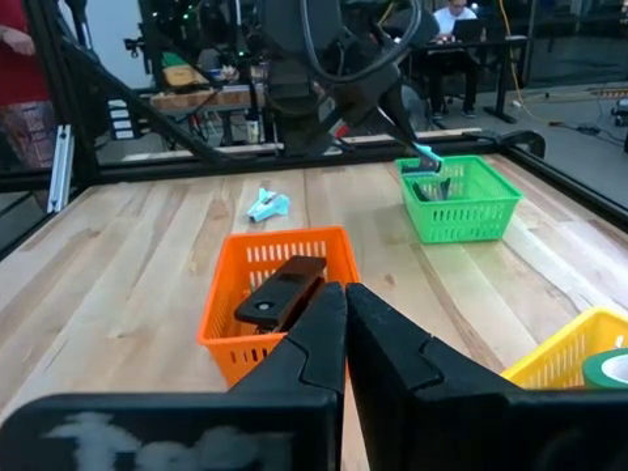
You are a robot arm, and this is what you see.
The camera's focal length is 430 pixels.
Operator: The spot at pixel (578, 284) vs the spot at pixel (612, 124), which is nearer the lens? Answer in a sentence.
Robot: Depth-wise, of the spot at pixel (578, 284) and the spot at pixel (612, 124), the nearer is the spot at pixel (578, 284).
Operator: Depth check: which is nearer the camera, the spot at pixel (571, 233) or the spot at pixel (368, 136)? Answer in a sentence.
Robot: From the camera's viewpoint, the closer of the spot at pixel (571, 233) and the spot at pixel (368, 136) is the spot at pixel (571, 233).
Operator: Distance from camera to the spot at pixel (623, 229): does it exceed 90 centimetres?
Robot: nope
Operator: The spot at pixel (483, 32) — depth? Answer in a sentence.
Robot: The estimated depth of the spot at pixel (483, 32) from the camera is 314.3 centimetres.
